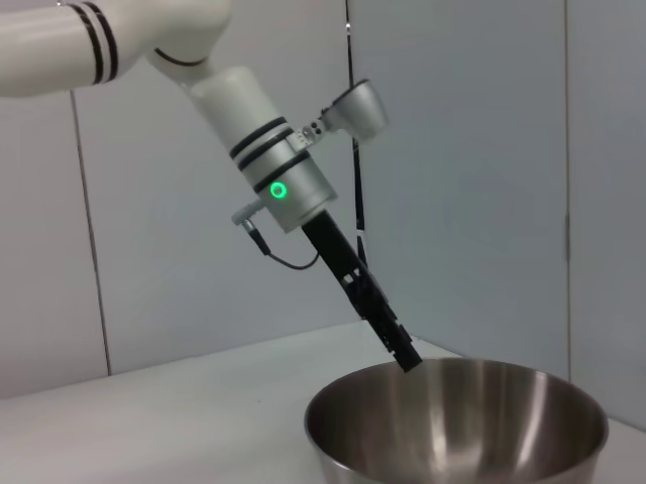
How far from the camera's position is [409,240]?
0.892 metres

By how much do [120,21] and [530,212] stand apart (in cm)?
46.8

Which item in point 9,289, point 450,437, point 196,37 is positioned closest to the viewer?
point 196,37

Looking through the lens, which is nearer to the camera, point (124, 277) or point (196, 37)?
point (196, 37)

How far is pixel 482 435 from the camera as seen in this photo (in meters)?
0.548

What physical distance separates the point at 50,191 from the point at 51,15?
0.454 metres

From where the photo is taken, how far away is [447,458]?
1.806 ft

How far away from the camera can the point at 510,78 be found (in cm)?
66.3

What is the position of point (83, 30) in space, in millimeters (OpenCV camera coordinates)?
(-146, -126, 365)

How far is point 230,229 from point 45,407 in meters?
0.329

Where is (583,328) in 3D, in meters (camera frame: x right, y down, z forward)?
(0.264, 0.088, 0.640)

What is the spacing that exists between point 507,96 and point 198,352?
54.8cm

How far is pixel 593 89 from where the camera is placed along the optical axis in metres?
0.577

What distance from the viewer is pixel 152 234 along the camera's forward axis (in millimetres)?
837

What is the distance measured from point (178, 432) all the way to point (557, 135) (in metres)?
0.501

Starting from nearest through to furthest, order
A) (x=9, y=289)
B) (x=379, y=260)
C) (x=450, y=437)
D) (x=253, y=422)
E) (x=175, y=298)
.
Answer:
1. (x=450, y=437)
2. (x=253, y=422)
3. (x=9, y=289)
4. (x=175, y=298)
5. (x=379, y=260)

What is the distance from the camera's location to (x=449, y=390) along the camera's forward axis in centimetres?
56.9

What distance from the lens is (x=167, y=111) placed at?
823 mm

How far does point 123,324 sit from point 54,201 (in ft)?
0.612

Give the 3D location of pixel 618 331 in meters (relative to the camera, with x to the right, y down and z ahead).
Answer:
(0.282, 0.086, 0.604)

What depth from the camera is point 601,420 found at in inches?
17.68

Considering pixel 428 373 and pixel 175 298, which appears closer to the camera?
pixel 428 373

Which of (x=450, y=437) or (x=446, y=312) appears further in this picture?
(x=446, y=312)
